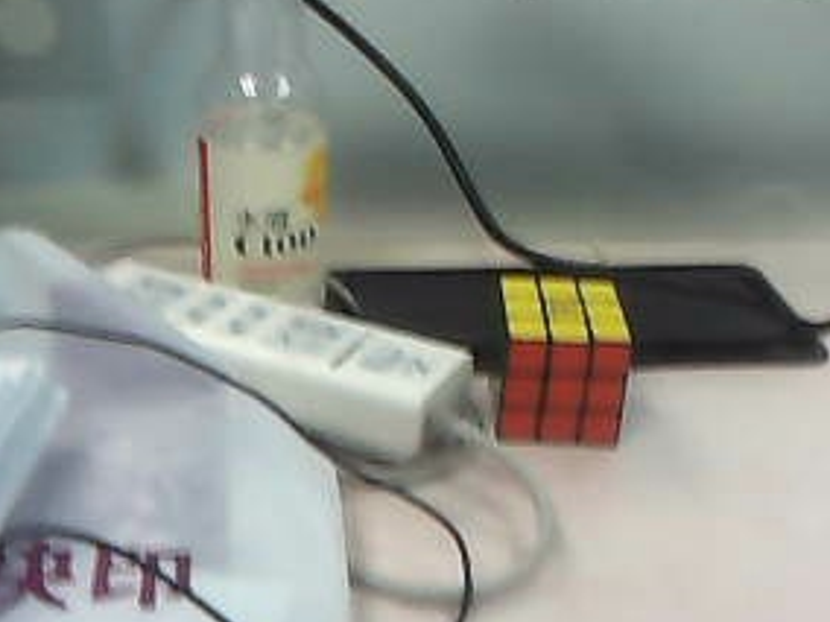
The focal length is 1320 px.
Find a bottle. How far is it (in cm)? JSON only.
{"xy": [258, 132], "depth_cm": 64.2}
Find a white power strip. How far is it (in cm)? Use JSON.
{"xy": [369, 386], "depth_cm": 57.2}
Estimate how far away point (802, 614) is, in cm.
52.7
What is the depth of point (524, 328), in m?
0.602
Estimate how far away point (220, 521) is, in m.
0.504
